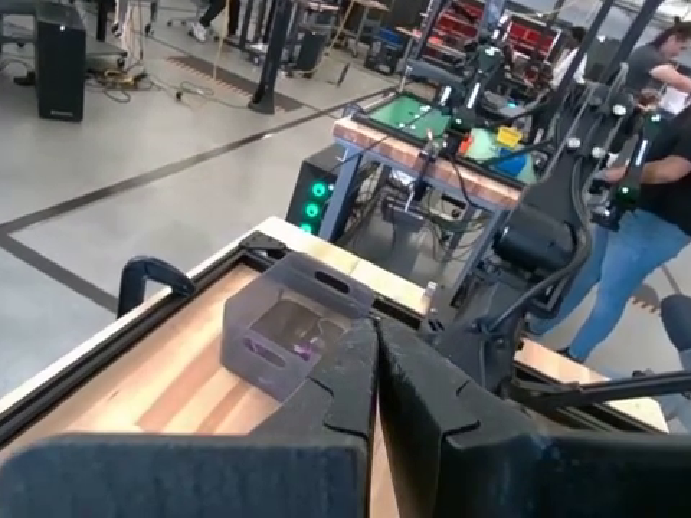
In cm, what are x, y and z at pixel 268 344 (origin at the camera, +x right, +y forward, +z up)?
(-8.6, 51.8, -9.5)

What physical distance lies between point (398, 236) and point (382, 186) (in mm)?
328

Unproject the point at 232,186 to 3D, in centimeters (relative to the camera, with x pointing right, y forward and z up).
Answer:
(-71.4, 293.4, 45.9)

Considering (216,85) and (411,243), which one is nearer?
(411,243)

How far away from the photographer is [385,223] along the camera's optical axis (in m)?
2.96

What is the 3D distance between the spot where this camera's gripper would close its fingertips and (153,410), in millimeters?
447

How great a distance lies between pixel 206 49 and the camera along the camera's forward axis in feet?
18.13

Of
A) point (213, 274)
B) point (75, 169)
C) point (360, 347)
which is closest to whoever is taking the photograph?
point (360, 347)

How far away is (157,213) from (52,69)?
1.26 meters

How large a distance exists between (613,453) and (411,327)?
0.71 m

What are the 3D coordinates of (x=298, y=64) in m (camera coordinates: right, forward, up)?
(-0.544, 5.398, 2.261)

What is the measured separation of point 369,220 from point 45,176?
177.7 centimetres

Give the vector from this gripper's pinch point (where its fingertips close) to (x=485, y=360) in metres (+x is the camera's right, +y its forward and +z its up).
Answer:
(0.105, 0.266, -0.062)

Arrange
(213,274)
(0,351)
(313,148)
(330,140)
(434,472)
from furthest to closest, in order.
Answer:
(330,140)
(313,148)
(0,351)
(213,274)
(434,472)

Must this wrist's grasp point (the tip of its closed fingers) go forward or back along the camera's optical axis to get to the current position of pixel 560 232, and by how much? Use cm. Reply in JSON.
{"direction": "forward", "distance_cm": 28.7}

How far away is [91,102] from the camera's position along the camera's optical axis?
3302mm

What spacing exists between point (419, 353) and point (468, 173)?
166.9 centimetres

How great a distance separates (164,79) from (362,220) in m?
2.75

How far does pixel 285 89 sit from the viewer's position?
524.2 cm

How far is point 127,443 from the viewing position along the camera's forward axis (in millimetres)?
34

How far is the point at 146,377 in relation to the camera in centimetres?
50.9

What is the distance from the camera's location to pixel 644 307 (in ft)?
10.66

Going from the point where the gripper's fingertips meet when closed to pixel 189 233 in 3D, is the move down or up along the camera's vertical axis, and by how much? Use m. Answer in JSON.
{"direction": "up", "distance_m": 0.147}

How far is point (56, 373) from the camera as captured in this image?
464 mm

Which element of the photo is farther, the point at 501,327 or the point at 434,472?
the point at 501,327

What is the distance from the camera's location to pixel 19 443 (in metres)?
0.41

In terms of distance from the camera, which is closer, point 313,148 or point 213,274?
point 213,274
